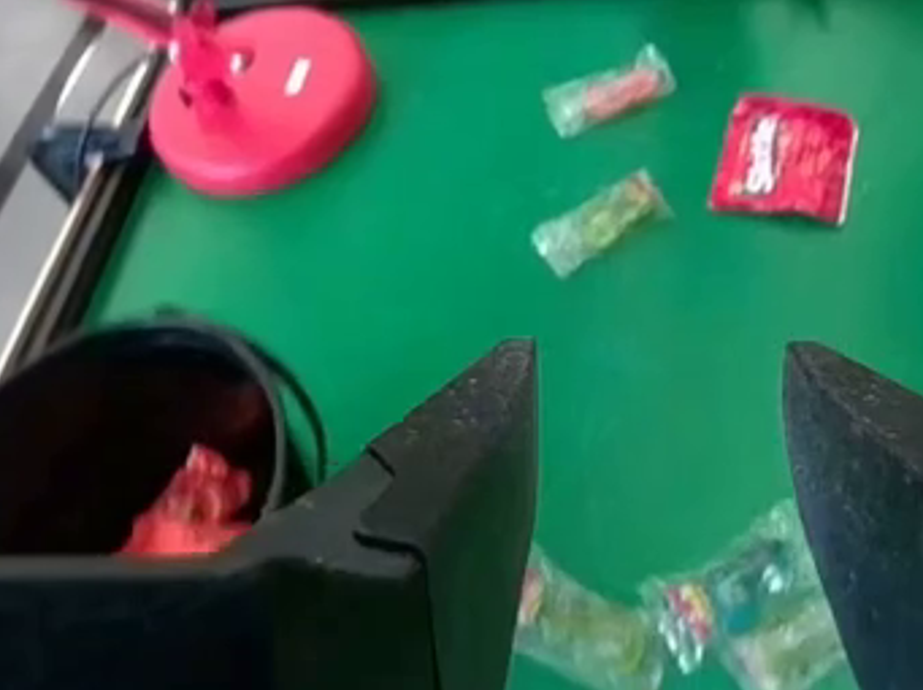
Find: distance between gripper tips and the red pack at (783, 174). (in inches)
Approximately 15.6 inches.
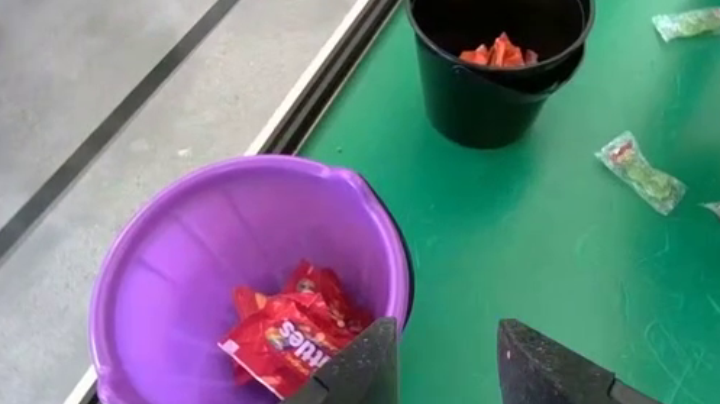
Find: distance between gripper tips and the black cup at (484, 100). (in inches)
Approximately 11.7 inches.
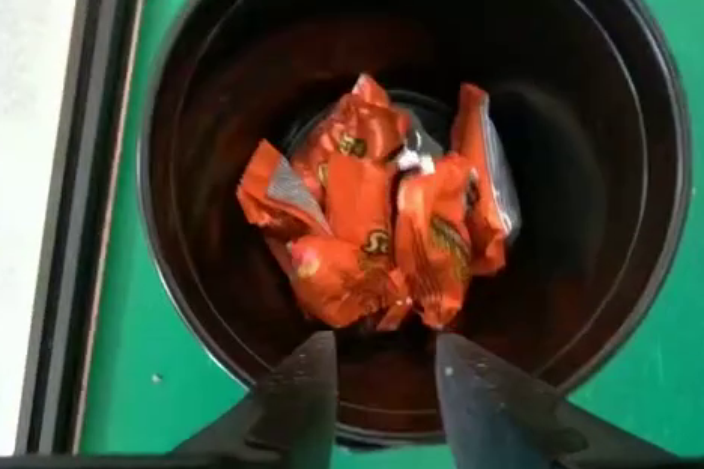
Find: distance between gripper tips and the black cup at (268, 53). (in inches)
Approximately 4.6 inches.
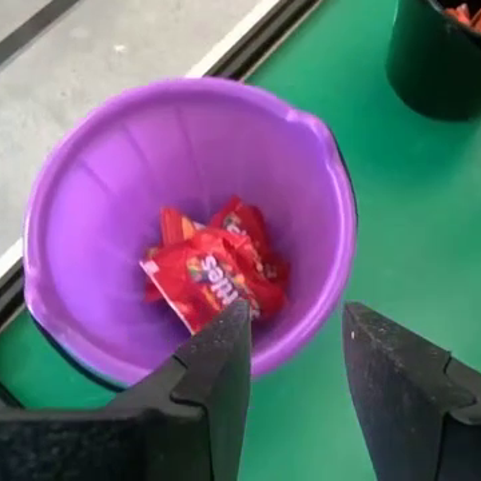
Find: distance between gripper tips and the black cup at (456, 68). (in inches)
Approximately 11.1 inches.
